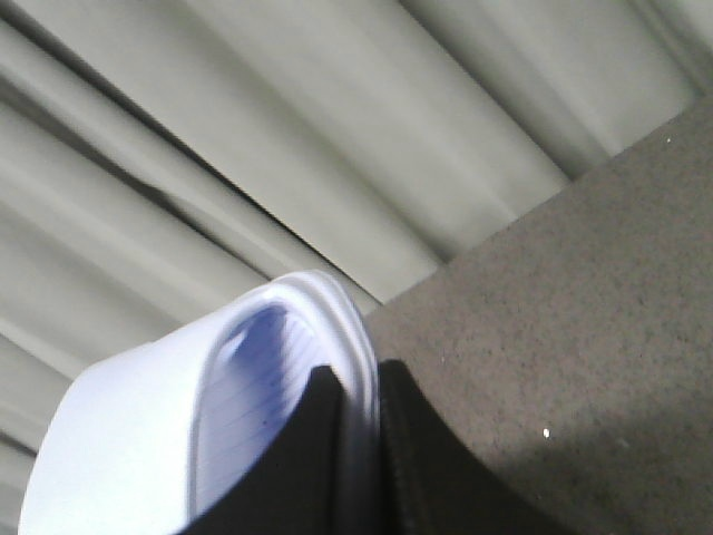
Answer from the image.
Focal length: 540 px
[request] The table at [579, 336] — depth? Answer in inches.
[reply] 17 in
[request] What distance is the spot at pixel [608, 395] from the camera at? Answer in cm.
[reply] 39 cm
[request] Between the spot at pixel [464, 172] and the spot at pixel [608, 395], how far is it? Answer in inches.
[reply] 11 in
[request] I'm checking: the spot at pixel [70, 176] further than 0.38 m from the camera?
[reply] yep
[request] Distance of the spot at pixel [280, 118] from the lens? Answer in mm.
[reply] 560 mm
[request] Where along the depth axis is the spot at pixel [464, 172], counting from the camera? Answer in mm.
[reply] 570 mm
